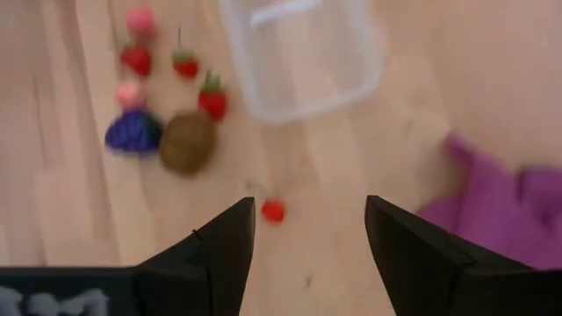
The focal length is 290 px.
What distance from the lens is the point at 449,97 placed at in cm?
28.0

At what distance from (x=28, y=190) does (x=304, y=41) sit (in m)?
0.363

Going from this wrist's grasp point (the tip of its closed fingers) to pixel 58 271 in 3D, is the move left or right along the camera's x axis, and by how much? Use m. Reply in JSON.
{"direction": "left", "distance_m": 0.038}

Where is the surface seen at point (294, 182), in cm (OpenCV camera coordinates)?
(1.3, 2.2, 29.3)

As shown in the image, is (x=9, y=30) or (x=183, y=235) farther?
(x=9, y=30)

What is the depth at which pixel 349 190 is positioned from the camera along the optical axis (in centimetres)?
28.6

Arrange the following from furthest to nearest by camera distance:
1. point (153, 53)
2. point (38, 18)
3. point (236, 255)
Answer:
point (38, 18)
point (153, 53)
point (236, 255)

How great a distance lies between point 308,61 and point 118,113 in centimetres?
22.4

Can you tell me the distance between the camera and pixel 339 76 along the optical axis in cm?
29.5

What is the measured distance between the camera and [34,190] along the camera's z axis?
1.087 ft

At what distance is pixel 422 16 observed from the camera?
28.8cm

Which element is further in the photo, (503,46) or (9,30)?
(9,30)

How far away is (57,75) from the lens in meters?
0.339

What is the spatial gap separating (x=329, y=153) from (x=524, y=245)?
0.181 meters

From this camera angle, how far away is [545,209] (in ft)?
0.780

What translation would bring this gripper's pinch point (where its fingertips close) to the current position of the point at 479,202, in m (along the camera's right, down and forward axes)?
(0.147, 0.015, 0.115)

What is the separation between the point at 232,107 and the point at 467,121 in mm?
238

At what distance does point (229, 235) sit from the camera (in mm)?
73

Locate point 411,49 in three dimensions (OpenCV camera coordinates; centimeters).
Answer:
(13.1, -11.3, 28.8)

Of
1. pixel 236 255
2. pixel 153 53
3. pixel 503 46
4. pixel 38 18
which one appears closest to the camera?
pixel 236 255

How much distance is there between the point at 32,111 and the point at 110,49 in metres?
0.121

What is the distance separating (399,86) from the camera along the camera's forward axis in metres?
0.287

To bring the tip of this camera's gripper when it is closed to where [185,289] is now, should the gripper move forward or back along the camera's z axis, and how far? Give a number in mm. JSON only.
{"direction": "back", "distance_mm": 61}

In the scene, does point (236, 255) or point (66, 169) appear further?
point (66, 169)

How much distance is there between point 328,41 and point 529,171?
22.6 centimetres

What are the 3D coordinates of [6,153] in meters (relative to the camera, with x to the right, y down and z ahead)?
(-0.333, -0.009, 0.340)

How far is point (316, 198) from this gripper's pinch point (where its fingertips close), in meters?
0.183
